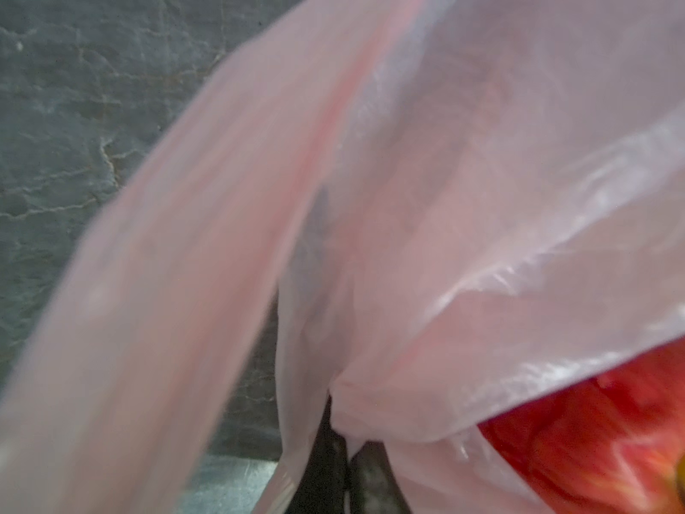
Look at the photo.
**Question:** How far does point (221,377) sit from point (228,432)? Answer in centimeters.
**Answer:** 1.9 centimeters

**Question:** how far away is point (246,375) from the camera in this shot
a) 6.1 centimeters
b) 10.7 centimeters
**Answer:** b

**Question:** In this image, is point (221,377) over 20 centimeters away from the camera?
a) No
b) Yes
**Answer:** a

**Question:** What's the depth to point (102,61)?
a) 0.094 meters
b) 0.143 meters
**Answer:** a

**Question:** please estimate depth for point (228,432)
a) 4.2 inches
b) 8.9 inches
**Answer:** a

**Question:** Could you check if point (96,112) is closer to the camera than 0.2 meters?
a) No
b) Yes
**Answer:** b

